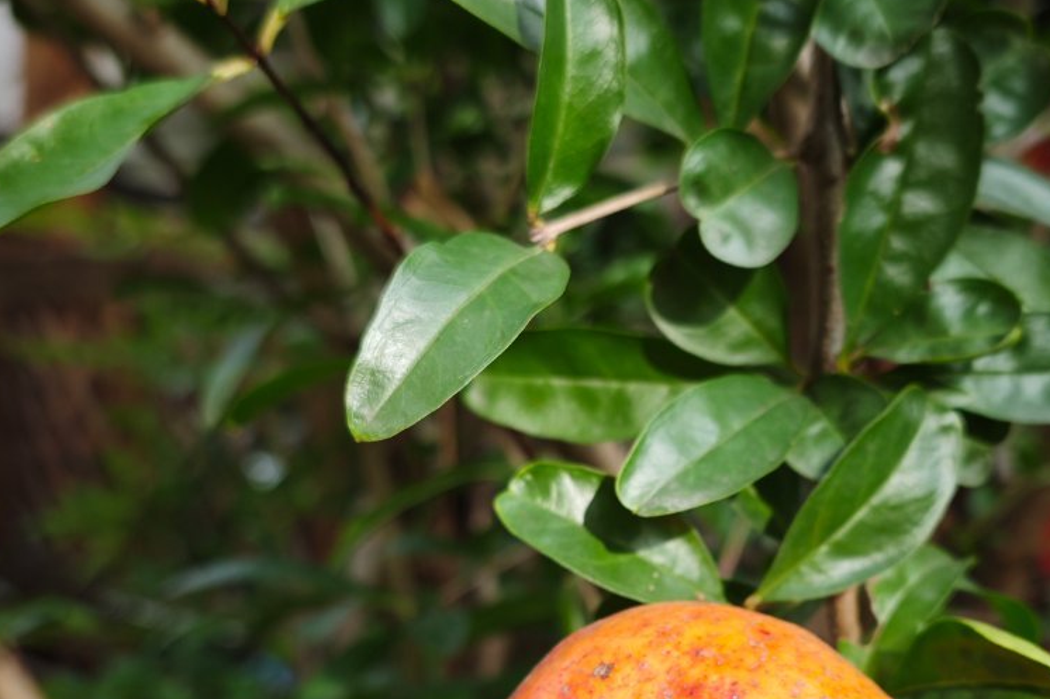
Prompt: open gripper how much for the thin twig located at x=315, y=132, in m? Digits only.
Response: 0.002

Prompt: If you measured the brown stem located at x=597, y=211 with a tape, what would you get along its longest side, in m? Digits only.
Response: 0.021

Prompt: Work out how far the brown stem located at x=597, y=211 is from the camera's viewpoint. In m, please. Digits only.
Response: 0.246

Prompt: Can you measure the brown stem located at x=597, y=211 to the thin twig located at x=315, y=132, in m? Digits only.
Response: 0.044

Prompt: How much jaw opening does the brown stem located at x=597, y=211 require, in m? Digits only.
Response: 0.002

